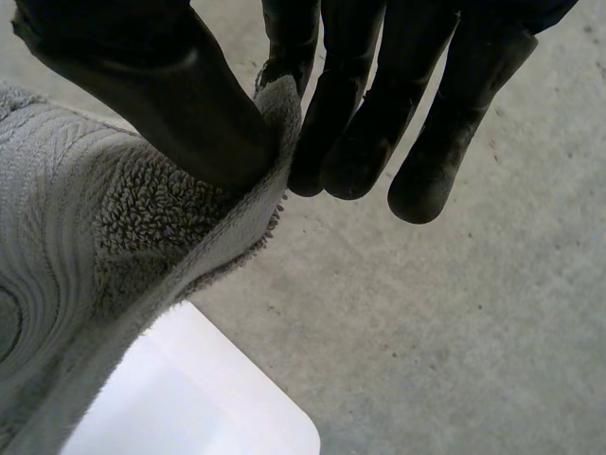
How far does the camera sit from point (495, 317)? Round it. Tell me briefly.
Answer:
67 cm.
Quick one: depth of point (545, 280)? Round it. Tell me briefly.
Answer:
Looks like 66 cm.
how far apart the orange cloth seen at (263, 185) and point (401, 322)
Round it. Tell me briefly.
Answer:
I'd need a view that shows the orange cloth, and this one doesn't.
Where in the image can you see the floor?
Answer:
(454, 314)
